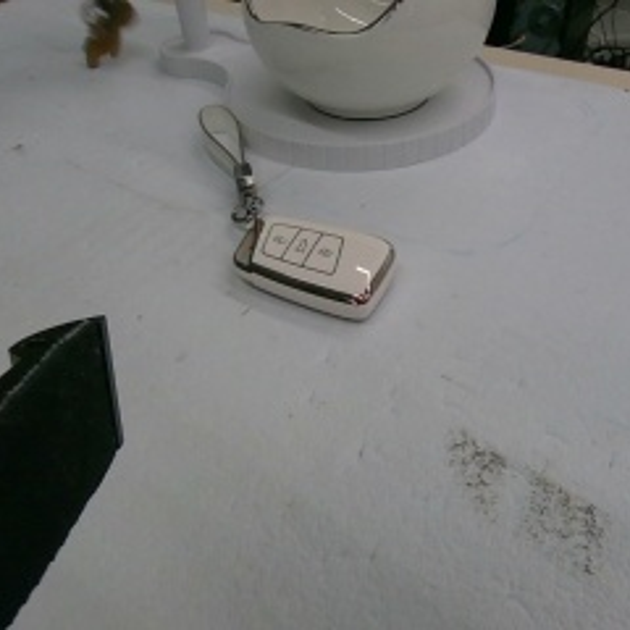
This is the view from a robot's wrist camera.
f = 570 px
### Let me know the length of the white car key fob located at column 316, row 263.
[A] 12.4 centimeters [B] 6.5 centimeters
[B] 6.5 centimeters

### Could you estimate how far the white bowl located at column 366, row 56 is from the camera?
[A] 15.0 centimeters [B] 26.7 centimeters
[B] 26.7 centimeters

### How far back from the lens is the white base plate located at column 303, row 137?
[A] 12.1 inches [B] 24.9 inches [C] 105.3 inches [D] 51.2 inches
[A] 12.1 inches

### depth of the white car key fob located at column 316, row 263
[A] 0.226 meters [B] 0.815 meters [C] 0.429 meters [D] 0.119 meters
[A] 0.226 meters

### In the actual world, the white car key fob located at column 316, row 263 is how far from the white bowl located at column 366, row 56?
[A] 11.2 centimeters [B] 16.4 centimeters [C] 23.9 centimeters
[A] 11.2 centimeters

